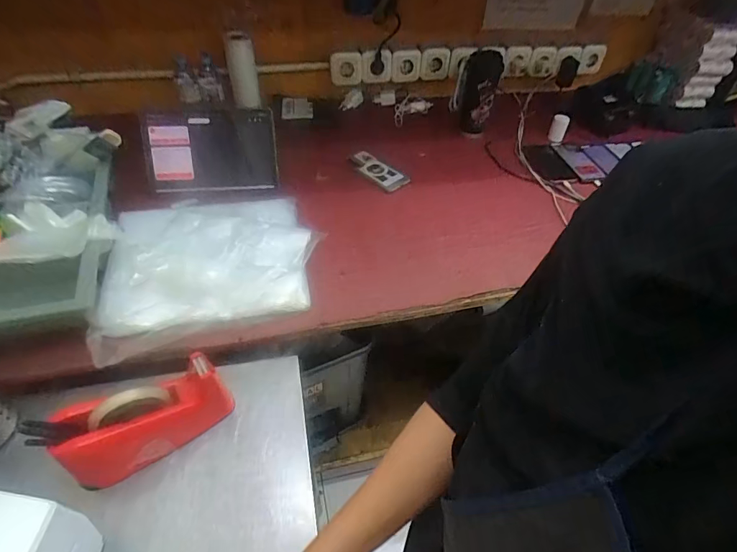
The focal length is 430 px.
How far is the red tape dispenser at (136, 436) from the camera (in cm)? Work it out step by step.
Edge pixels: (58, 462), (222, 379)
True size ≈ 24.3 cm
Size in the image = √((222 - 58)² + (462 - 379)²) = 184 px
Depth = focal length · true size / size in the image = 430 · 24.3 / 184 = 56.8 cm
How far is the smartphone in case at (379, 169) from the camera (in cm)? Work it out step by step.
Edge pixels: (353, 154), (401, 187)
True size ≈ 13.6 cm
Size in the image = √((401 - 353)² + (187 - 154)²) = 58 px
Depth = focal length · true size / size in the image = 430 · 13.6 / 58 = 100.8 cm
